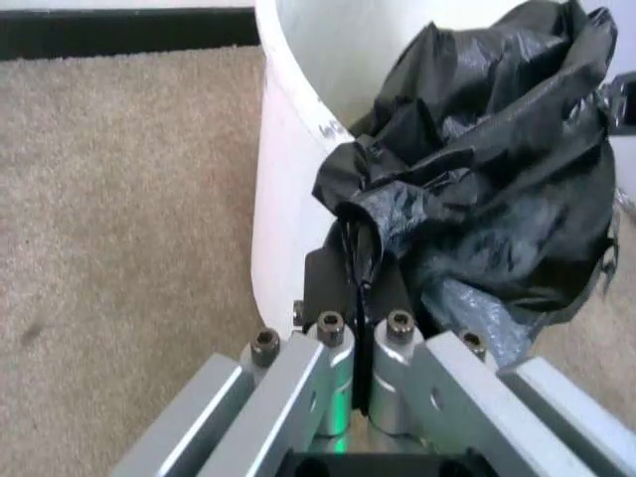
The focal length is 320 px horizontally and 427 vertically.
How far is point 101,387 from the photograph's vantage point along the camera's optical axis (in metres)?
0.313

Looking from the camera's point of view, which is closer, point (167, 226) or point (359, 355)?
point (359, 355)

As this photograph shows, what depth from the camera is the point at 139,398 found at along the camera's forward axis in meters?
0.318

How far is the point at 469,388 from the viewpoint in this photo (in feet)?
0.217

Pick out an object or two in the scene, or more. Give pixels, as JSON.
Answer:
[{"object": "garbage bag", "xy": [477, 190]}]

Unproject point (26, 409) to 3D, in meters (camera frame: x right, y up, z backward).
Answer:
(-0.265, -0.116, -0.290)

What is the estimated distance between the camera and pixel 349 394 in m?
0.095

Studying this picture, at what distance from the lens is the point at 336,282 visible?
4.35 inches

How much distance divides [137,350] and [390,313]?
32.8cm

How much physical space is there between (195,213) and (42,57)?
0.282 m

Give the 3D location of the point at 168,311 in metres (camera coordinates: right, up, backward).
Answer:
(-0.168, -0.061, -0.362)

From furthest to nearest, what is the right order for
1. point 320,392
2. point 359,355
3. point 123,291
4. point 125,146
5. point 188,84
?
point 188,84
point 125,146
point 123,291
point 359,355
point 320,392

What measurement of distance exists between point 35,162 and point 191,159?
7.09 inches

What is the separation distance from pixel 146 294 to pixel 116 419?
101 millimetres

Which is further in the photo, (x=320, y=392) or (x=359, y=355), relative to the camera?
(x=359, y=355)

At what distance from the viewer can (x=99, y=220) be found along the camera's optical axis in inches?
15.12

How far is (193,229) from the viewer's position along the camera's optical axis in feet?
1.360

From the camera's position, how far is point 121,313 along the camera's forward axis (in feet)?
1.139
